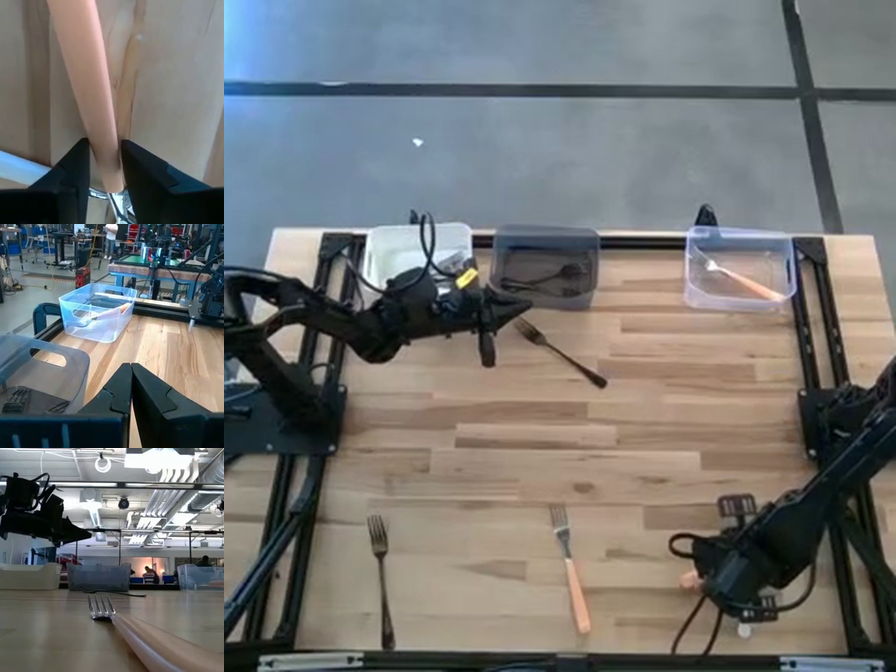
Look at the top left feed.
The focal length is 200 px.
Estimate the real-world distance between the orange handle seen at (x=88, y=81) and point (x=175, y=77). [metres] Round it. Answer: approx 0.04 m
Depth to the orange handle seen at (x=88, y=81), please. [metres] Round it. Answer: 0.09 m.
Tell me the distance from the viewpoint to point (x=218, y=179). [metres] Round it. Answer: It's 0.12 m away.
